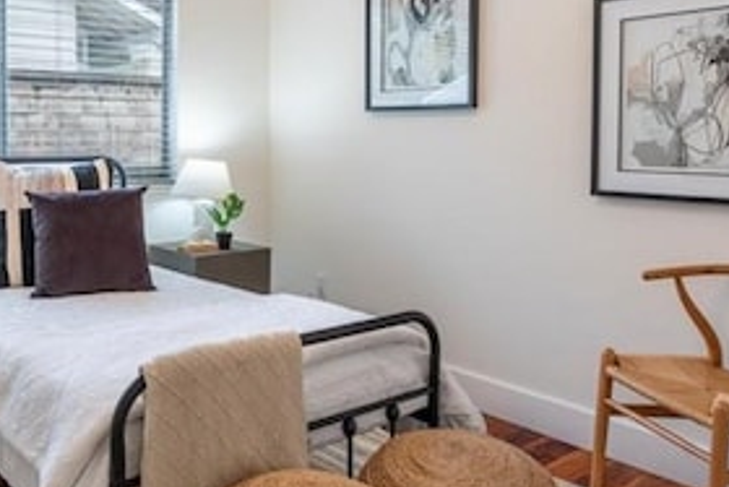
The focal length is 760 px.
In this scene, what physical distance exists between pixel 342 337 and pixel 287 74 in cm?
250

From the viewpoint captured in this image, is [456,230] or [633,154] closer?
[633,154]

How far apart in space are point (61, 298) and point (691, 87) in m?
2.38

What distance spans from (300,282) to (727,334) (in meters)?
2.23

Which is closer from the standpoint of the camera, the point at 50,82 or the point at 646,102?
the point at 646,102

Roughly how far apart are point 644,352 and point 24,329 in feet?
7.26

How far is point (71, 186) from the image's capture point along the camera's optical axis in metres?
3.14

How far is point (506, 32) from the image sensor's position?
328cm

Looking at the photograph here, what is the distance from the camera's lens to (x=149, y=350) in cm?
211

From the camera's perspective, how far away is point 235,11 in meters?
4.20

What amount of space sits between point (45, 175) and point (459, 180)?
6.03 feet

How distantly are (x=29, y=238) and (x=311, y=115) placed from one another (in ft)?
5.94

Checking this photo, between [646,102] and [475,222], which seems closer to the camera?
[646,102]

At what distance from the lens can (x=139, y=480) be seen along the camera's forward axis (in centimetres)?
178

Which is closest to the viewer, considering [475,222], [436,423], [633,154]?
[436,423]

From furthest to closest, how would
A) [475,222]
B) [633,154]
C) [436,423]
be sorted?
[475,222] > [633,154] > [436,423]

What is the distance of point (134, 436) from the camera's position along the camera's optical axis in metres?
1.78

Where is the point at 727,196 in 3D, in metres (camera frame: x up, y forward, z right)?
(0.18, 2.75, 1.20)

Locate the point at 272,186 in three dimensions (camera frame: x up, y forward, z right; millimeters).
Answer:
(355, 4512, -574)

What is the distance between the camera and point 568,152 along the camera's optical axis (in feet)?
10.4

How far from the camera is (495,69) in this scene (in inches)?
132

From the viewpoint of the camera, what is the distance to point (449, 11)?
3440 millimetres

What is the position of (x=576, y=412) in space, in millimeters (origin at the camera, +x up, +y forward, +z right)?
(-652, 3258, 814)
